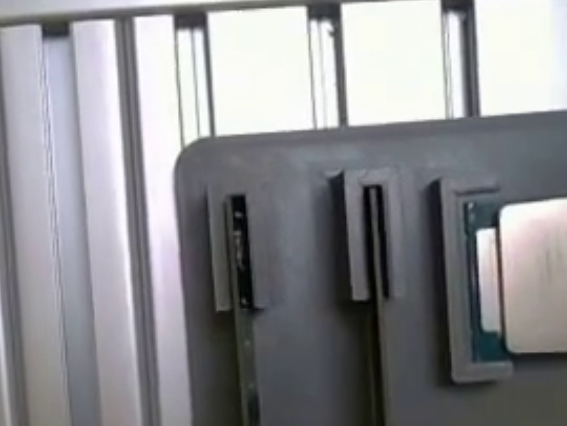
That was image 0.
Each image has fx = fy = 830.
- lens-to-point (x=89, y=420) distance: 24.3 centimetres
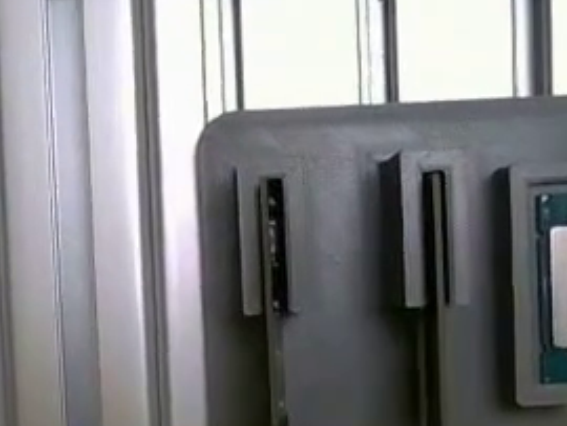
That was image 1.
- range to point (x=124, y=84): 21.7 centimetres
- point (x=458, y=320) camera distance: 20.8 centimetres
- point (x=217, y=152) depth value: 21.0 centimetres
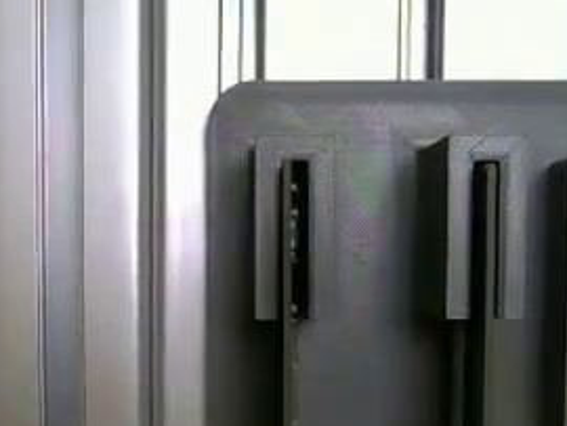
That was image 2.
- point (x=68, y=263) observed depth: 18.6 centimetres
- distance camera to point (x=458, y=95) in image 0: 26.0 centimetres
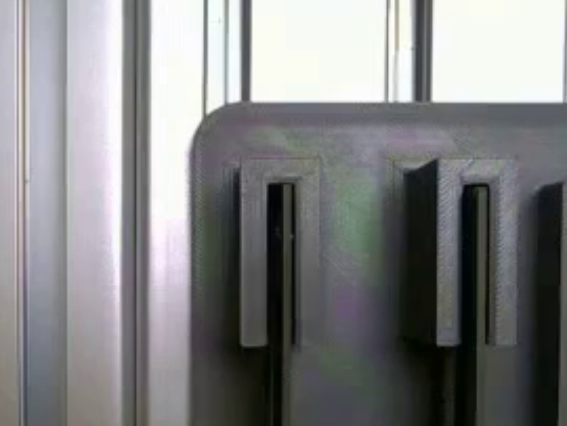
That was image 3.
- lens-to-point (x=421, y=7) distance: 19.4 centimetres
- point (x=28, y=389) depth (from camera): 17.7 centimetres
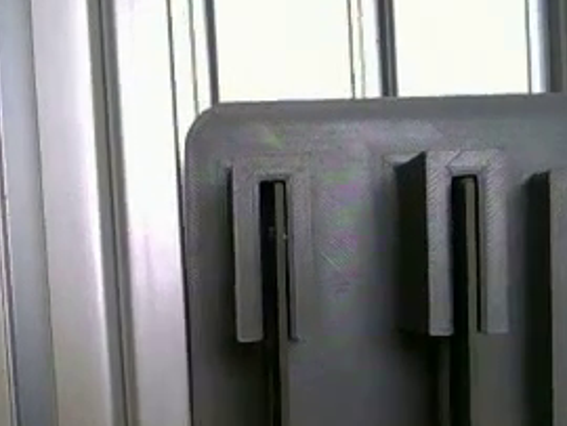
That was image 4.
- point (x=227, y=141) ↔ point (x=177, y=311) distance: 3.8 centimetres
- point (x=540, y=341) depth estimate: 17.4 centimetres
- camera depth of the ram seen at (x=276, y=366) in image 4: 16.5 centimetres
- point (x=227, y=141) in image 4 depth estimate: 17.7 centimetres
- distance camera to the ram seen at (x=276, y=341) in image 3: 16.0 centimetres
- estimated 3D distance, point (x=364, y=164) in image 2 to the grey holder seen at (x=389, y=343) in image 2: 3.9 centimetres
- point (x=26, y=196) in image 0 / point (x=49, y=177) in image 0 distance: 0.9 centimetres
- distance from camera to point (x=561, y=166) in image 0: 25.0 centimetres
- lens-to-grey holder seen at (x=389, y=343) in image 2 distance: 18.0 centimetres
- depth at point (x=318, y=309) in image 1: 20.7 centimetres
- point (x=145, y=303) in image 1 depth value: 21.2 centimetres
